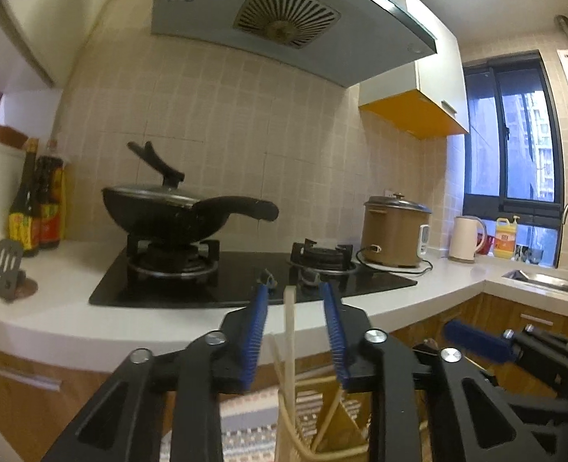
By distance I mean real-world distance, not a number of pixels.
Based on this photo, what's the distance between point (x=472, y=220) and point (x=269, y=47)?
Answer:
My estimate is 125cm.
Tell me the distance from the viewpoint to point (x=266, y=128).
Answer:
About 89cm.
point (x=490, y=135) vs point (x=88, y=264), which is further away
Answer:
Point (x=490, y=135) lies farther out.
